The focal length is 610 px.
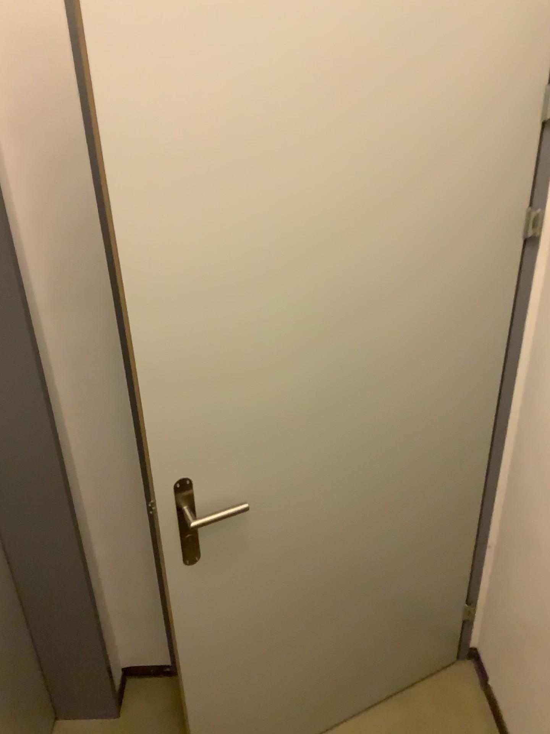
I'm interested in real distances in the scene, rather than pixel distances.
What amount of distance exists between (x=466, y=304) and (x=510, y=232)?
0.61ft

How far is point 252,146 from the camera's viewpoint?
1.02 m

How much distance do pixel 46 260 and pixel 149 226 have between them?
1.55 feet

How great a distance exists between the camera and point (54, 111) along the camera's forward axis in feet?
4.05

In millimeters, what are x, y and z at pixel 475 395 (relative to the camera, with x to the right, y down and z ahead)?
(517, 94, 1551)

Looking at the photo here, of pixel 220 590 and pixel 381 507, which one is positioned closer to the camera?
pixel 220 590

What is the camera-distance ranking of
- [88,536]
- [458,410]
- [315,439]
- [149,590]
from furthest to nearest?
[149,590] → [88,536] → [458,410] → [315,439]

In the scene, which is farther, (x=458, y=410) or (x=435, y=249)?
(x=458, y=410)

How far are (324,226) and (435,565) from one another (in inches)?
44.2

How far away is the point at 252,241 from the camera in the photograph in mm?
1087

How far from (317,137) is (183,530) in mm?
825

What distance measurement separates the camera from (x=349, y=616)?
1.67 meters

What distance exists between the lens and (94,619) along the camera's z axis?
1.71 meters

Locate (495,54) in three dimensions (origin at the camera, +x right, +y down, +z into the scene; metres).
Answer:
(0.43, -0.59, 1.17)

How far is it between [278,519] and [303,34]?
3.24ft

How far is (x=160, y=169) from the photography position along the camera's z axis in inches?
37.9

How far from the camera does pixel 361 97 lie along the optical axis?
3.51 ft

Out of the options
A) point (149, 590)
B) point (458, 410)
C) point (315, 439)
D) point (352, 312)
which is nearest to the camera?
point (352, 312)

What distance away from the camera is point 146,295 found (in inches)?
40.7

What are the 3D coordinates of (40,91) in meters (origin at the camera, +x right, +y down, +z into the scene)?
(-0.47, -0.54, 1.22)

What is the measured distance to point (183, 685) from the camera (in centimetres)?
148

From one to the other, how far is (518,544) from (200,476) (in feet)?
3.11

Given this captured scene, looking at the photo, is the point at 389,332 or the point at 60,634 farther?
the point at 60,634
